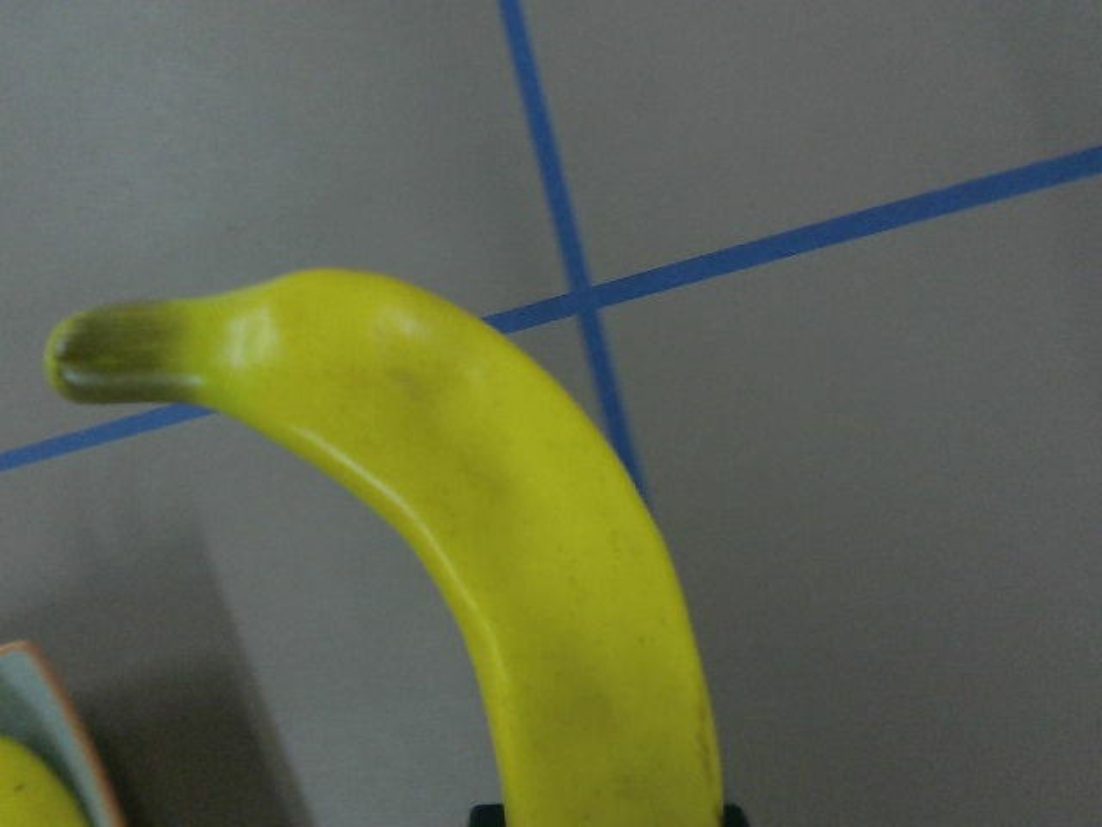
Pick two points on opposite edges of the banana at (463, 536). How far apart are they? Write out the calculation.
Physical span ≈ 12.5 cm
Endpoints: (213, 295), (720, 784)
Span in the image = sqrt((720 - 213)^2 + (784 - 295)^2) = 704 px
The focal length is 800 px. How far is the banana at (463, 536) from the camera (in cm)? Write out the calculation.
Depth = focal length * physical span / span in the image = 800 * 12.5 / 704 = 14.2 cm
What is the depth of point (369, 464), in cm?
13.6
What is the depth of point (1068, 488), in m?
0.28
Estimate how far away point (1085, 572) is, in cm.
27.8
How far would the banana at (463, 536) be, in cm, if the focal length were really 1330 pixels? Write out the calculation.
Depth = focal length * physical span / span in the image = 1330 * 12.5 / 704 = 23.6 cm
